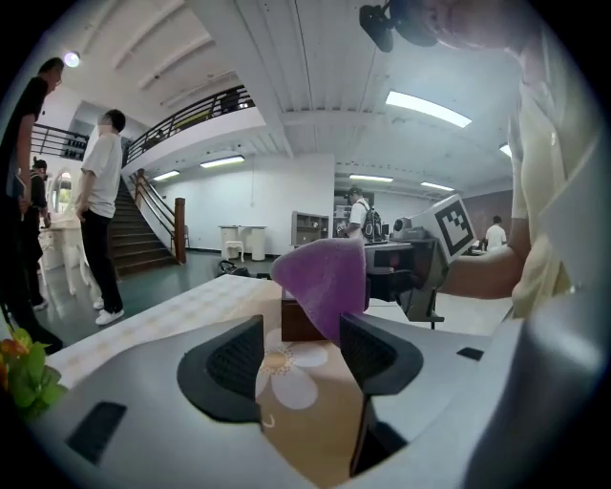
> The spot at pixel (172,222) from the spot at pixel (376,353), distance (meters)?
Approx. 3.439 m.
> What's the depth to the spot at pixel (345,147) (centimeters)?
Approx. 275.2 cm.
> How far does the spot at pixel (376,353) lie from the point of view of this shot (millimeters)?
Approx. 60 mm.
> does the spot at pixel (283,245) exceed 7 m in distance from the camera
No.
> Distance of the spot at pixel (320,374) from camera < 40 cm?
Yes.
